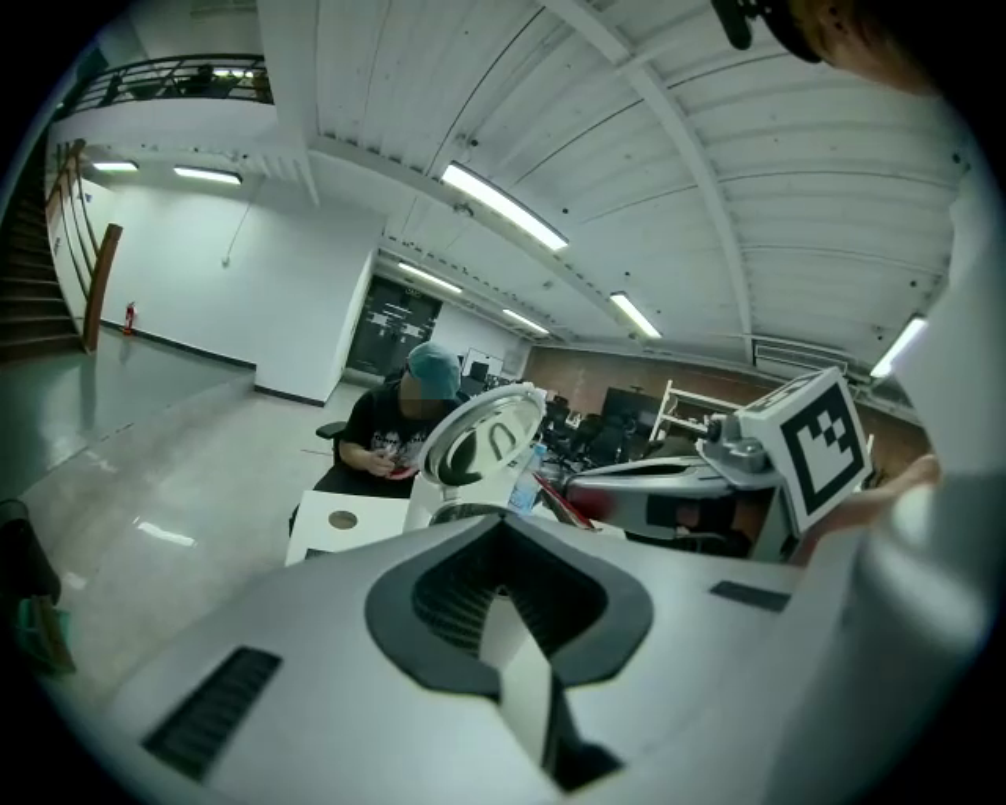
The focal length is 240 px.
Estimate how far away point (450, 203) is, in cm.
199.4
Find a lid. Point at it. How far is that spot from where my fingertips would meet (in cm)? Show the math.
Where the fingertips would meet: at (516, 511), depth: about 11.0 cm
Lid: at (494, 426), depth: about 19.8 cm
Ahead = object depth - fingertip depth = 19.8 - 11.0 = 8.8 cm
Right of the fingertips: about -1.3 cm
Down from the fingertips: about -3.2 cm
Straight-line distance = sqrt(ahead^2 + right^2 + down^2) = sqrt(8.8^2 + (-1.3)^2 + (-3.2)^2) = 9.5 cm
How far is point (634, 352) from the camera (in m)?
4.442
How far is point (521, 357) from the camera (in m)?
5.633
